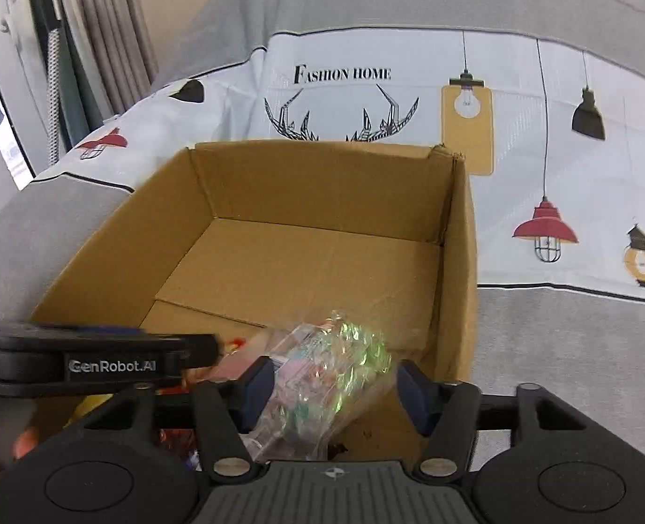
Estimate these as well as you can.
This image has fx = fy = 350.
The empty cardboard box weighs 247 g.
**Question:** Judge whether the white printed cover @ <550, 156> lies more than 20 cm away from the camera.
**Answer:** Yes

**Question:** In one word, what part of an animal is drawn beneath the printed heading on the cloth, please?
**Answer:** Antlers

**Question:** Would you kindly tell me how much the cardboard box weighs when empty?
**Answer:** 247 g

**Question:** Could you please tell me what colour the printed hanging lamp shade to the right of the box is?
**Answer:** The lamp shade is red.

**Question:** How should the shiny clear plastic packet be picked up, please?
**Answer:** Gently, without tearing the plastic.

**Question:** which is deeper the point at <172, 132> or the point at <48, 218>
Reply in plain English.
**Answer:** Probably the point at <172, 132>.

